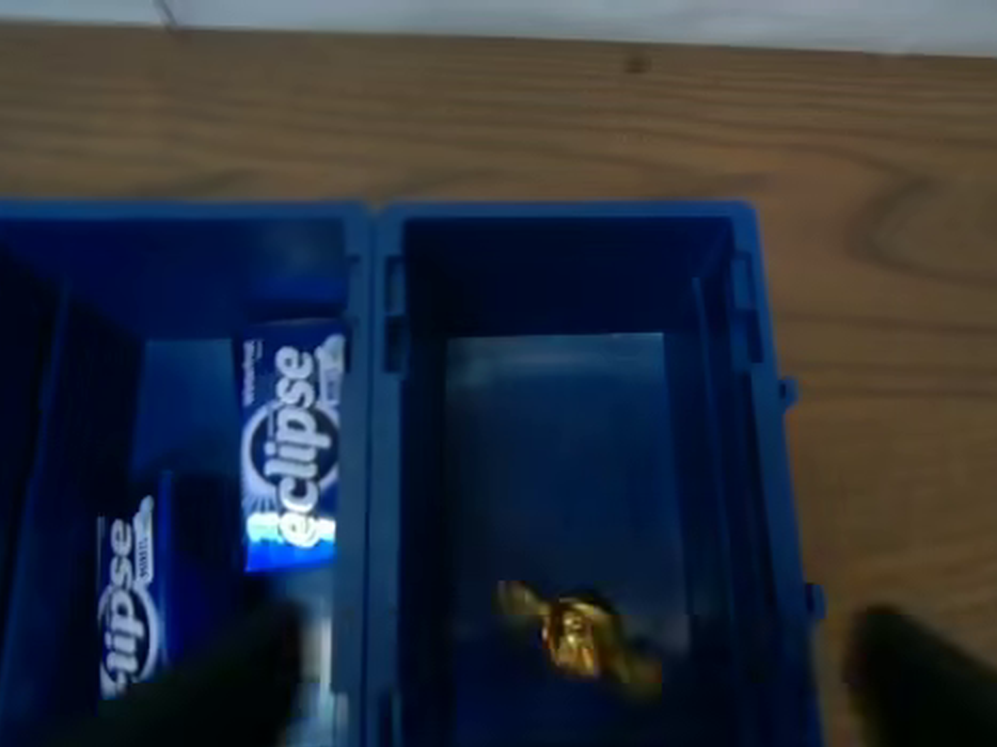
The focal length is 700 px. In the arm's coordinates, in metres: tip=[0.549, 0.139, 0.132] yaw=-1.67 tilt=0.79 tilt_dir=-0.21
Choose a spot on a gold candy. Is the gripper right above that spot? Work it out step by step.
Gold candy: pixel (581, 634)
Going straight down, the gripper lands at: (548, 599)
Offset right in the picture ≈ 0.011 m
Offset up in the picture ≈ -0.011 m
Picture right, in the arm's axes = (cos(yaw), sin(yaw)) = (cos(-1.67), sin(-1.67)) = (-0.099, -0.995)
Picture up, in the arm's axes = (-sin(yaw), cos(yaw)) = (0.995, -0.099)
Move = offset right × picture right + offset up × picture up = 0.011 × (-0.099, -0.995) + (-0.011) × (0.995, -0.099) = (-0.012, -0.010) m
Goal = tip + move = (0.549, 0.139) + (-0.012, -0.010) = (0.537, 0.129) m
Distance to move = √((-0.012)² + (-0.010)²) = 0.016 m
Lined up (within 0.02 m)? 0.016 < 0.02, so yes
